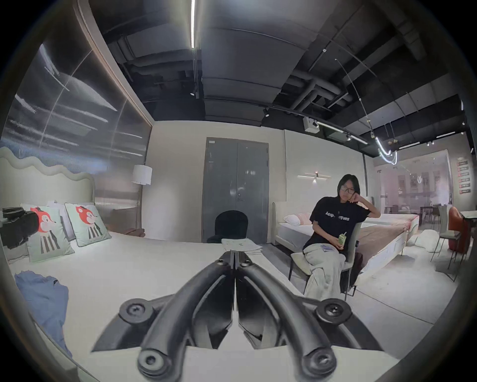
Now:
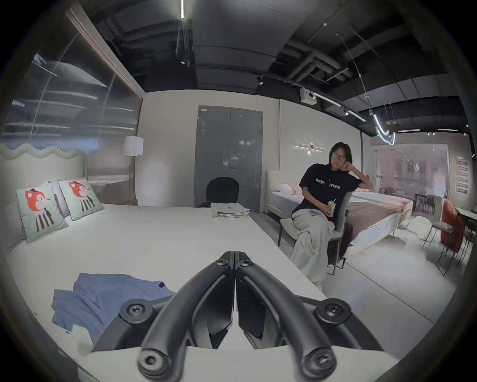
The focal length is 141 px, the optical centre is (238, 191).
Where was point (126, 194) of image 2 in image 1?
[133, 223]
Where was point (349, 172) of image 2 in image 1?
[357, 203]
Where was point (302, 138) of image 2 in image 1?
[307, 167]
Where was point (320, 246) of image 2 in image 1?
[333, 281]
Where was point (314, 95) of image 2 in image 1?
[318, 124]
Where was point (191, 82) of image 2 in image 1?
[199, 114]
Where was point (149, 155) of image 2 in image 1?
[157, 184]
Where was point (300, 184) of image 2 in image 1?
[310, 218]
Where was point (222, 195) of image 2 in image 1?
[231, 229]
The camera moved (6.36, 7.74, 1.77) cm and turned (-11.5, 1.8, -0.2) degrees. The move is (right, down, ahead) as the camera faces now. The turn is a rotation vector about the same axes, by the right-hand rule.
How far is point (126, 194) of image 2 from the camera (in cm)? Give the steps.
Same point in image 1: (133, 223)
Lens distortion: too large to triangulate
Depth ≈ 221.4 cm
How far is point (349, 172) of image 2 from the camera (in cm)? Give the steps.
Same point in image 1: (357, 203)
Lens distortion: too large to triangulate
Depth ≈ 102.1 cm
